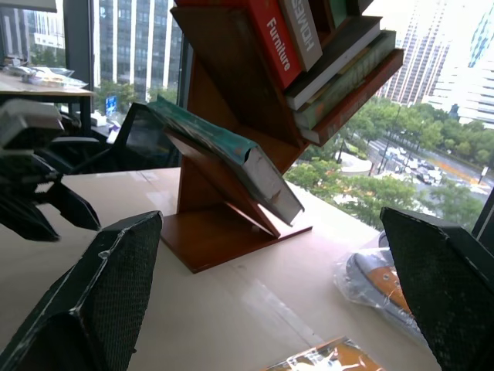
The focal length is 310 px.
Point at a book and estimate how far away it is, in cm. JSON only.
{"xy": [359, 31], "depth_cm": 41.6}
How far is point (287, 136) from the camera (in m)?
0.495
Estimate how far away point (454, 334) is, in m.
0.067
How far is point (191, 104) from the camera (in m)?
0.505
